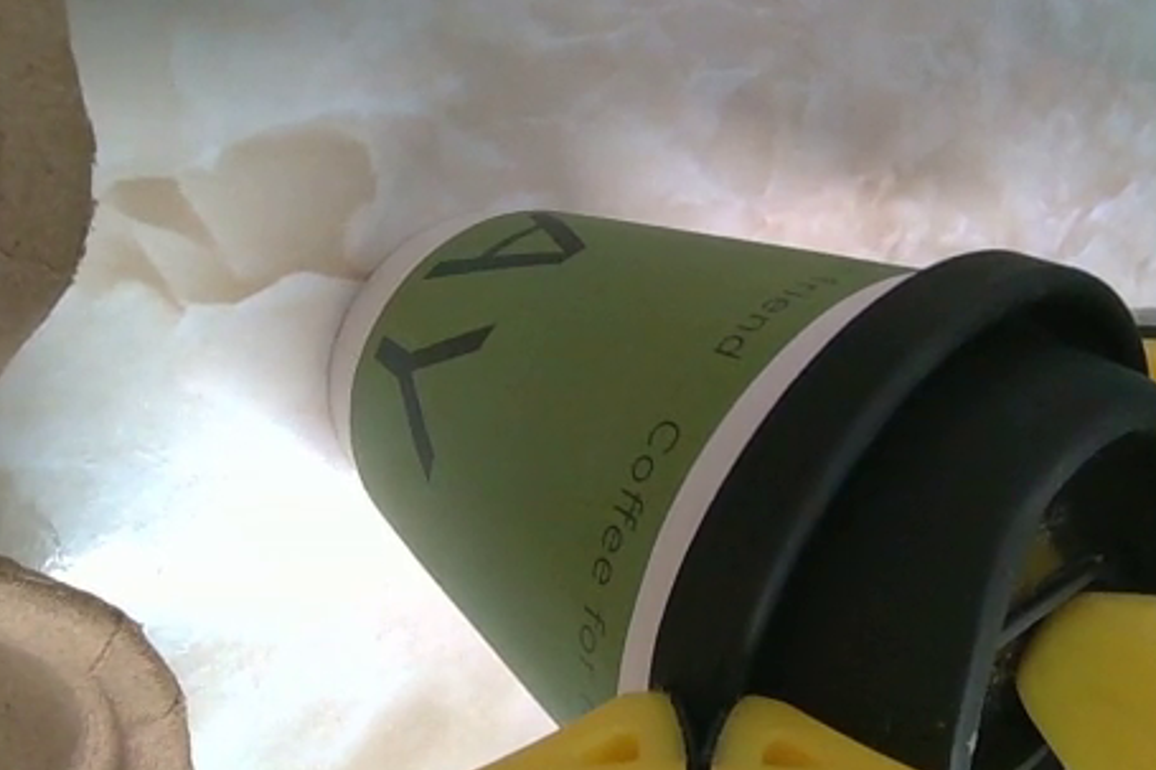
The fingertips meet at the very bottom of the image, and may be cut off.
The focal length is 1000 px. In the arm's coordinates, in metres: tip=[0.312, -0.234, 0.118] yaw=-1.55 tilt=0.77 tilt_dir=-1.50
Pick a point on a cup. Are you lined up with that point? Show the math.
Cup: pixel (532, 407)
Spot straight below the gripper: (567, 651)
Offset right in the picture ≈ 0.012 m (measured in the arm's xy plane; from this camera angle, the point appears left of the landing spot)
Offset up in the picture ≈ 0.018 m
Picture right, in the arm's axes = (cos(yaw), sin(yaw)) = (cos(-1.55), sin(-1.55)) = (0.021, -1.000)
Picture up, in the arm's axes = (-sin(yaw), cos(yaw)) = (1.000, 0.021)
Move = offset right × picture right + offset up × picture up = 0.012 × (0.021, -1.000) + 0.018 × (1.000, 0.021) = (0.018, -0.012) m
Goal = tip + move = (0.312, -0.234) + (0.018, -0.012) = (0.330, -0.246) m
Length of the move = √(0.018² + (-0.012)²) = 0.022 m
Lined up (within 0.02 m)? 0.022 ≥ 0.02, so no
